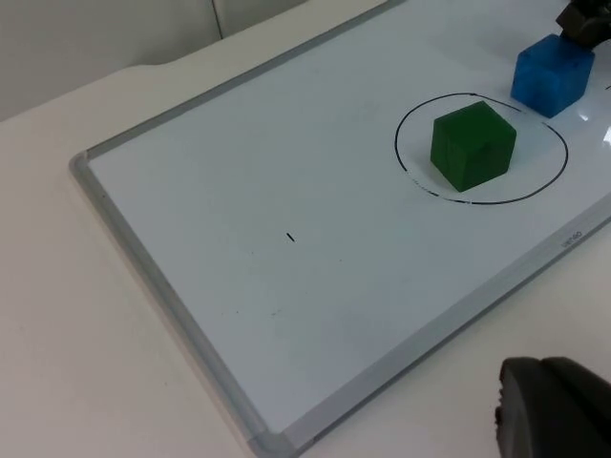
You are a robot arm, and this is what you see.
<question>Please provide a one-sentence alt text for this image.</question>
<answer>A whiteboard with a hand-drawn black circle rests on a pale table, with a green cube and a blue cube on top of it.</answer>
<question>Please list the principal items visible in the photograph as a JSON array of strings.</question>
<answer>["whiteboard", "green cube", "blue cube", "drawn black circle", "white table", "black gripper parts"]</answer>
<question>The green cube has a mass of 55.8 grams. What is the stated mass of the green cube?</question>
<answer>55.8 grams</answer>
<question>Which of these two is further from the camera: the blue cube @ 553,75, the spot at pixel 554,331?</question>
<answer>The blue cube @ 553,75</answer>
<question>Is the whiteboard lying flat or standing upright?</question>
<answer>The whiteboard is lying flat.</answer>
